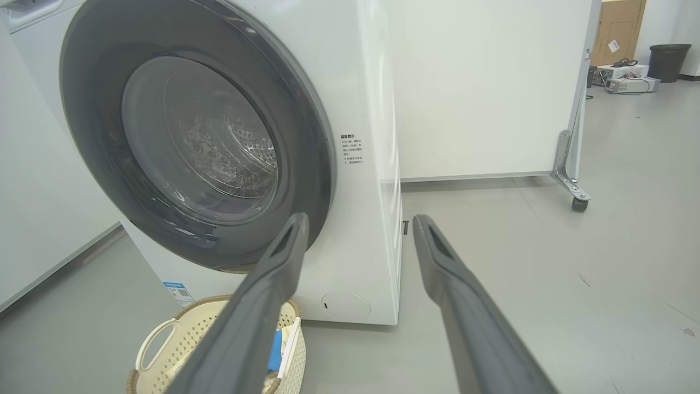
Could you estimate how far the spot at 400,379 is from the camera?

The range from the camera to the spot at 400,379 is 19.3 inches.

Assess if the spot at 217,56 is at a larger distance from the camera than the spot at 169,360. Return a boolean.

False

how far the spot at 513,228 from the spot at 368,340

Measured in 3D, the distance from the spot at 513,228 to the spot at 368,340 is 21.8 inches.

how far the spot at 400,379 from the spot at 217,56

Measured in 3D, the distance from the spot at 400,379 to the spot at 217,56 is 23.3 inches.

